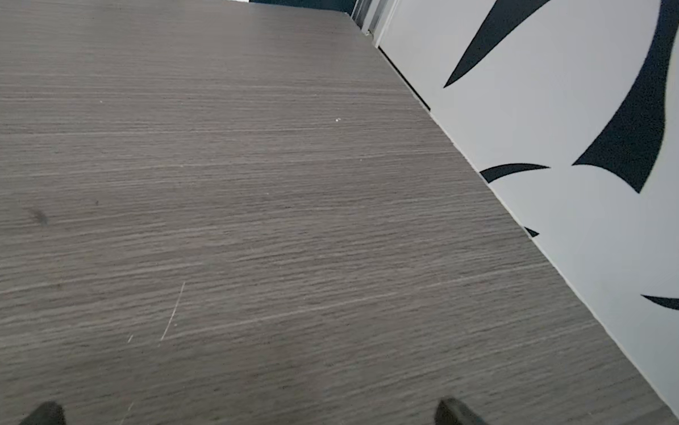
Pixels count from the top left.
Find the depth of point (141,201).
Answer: Looks like 19 cm.
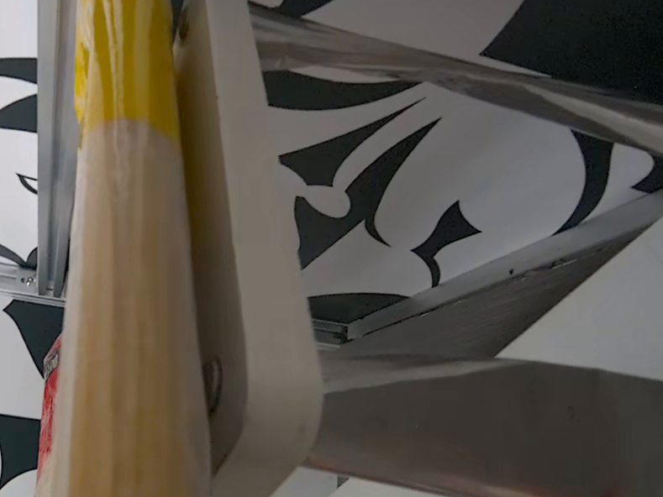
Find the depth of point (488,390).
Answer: Looks like 15 cm.
